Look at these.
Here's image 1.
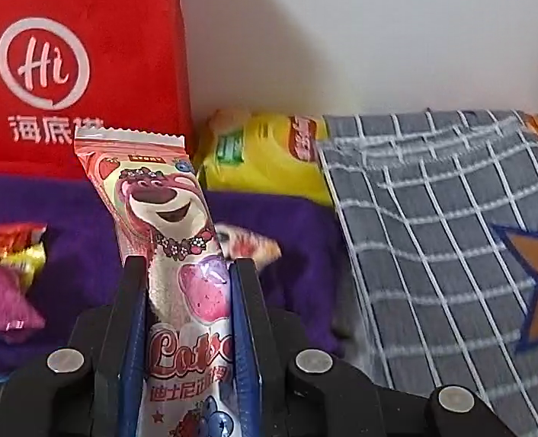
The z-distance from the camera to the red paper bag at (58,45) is 31.6 cm.
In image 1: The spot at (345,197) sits 37.1 cm from the camera.
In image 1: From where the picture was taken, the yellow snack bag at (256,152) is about 43.5 cm away.
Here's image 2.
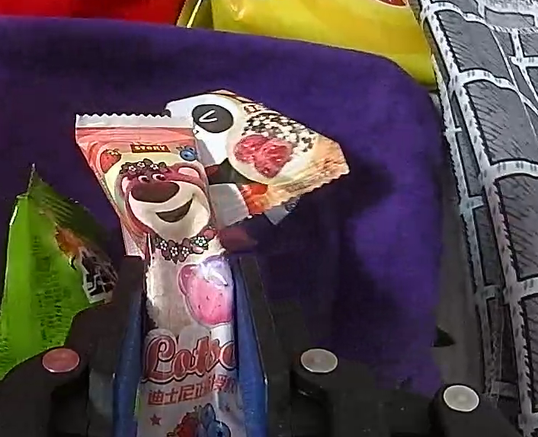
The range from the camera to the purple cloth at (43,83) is 22.1 cm.
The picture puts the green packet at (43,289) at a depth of 11.7 cm.
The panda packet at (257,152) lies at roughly 13.9 cm from the camera.
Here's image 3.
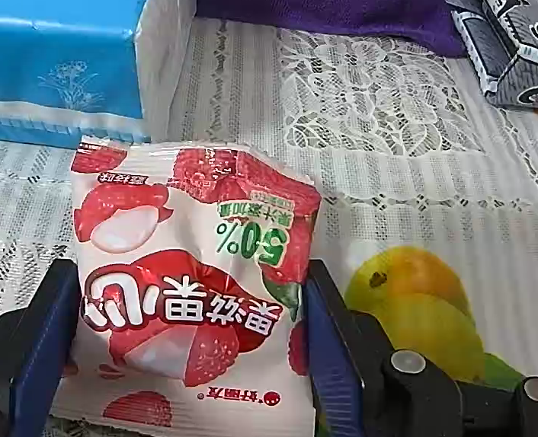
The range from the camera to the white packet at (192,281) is 9.9 cm.
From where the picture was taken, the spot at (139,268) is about 10.0 cm away.
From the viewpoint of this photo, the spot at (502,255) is 14.2 cm away.
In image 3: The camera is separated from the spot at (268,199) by 11.3 cm.
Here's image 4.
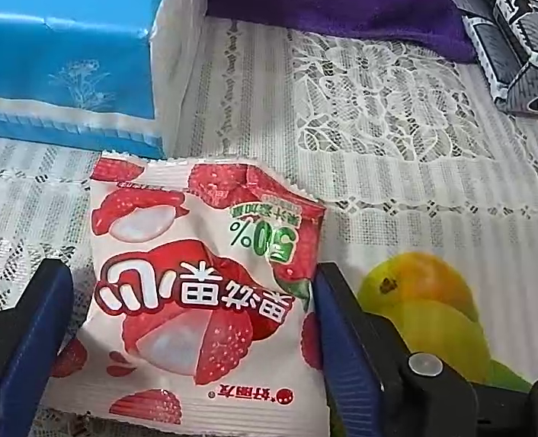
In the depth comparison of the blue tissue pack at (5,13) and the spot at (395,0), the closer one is the blue tissue pack at (5,13).
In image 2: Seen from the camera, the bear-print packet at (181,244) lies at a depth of 11.4 cm.
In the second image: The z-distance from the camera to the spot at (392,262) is 15.7 cm.
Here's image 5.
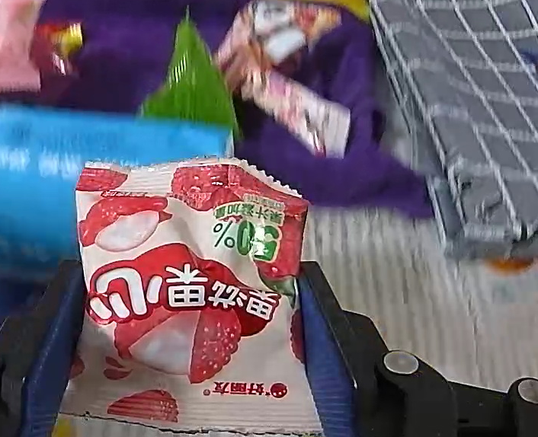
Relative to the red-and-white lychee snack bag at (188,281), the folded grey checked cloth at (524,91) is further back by 23.7 cm.
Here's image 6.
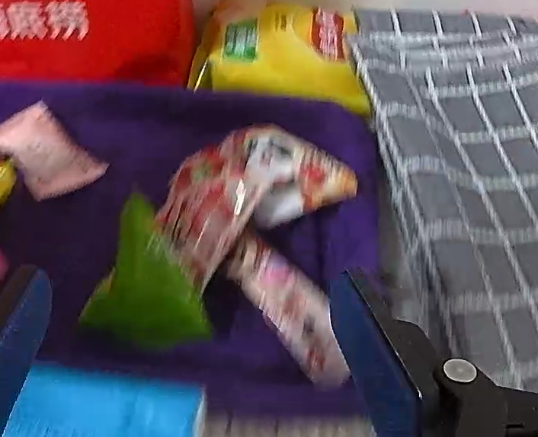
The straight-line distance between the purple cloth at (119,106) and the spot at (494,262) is 26.8 cm.
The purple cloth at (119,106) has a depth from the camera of 31.5 cm.
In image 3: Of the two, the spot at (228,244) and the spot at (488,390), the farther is the spot at (228,244).
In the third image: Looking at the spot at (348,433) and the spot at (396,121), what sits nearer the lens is the spot at (348,433).
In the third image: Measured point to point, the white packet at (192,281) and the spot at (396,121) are 10.4 cm apart.
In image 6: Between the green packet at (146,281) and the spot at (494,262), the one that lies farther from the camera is the spot at (494,262).
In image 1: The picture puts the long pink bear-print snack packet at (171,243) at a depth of 11.4 cm.
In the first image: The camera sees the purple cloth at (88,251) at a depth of 38.5 cm.
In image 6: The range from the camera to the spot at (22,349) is 8.6 cm.
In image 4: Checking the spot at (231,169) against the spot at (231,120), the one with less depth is the spot at (231,169).
